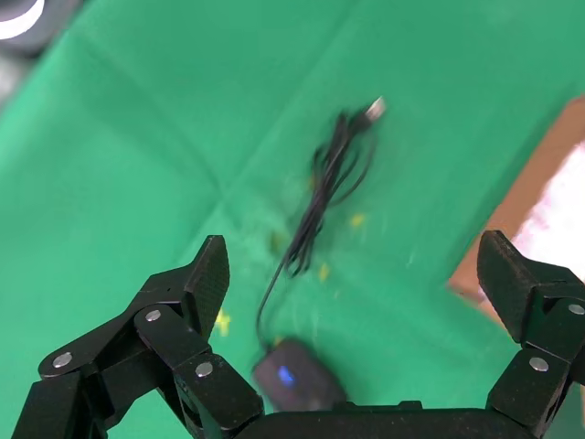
How much more distant than pixel x=16, y=248 is the mouse at x=298, y=377? Use cm. Use a full sentence.
=> The mouse at x=298, y=377 sits deeper in the scene than pixel x=16, y=248, by 5.5 centimeters.
Find the depth of pixel x=463, y=203. Use cm. Use a full sentence.
=> Pixel x=463, y=203 lies at roughly 38.9 centimeters from the camera.
What depth would a depth sensor at the camera report for pixel x=508, y=293? Use cm. Use a full sentence.
=> The camera's distance to pixel x=508, y=293 comes out to 12.0 centimeters.
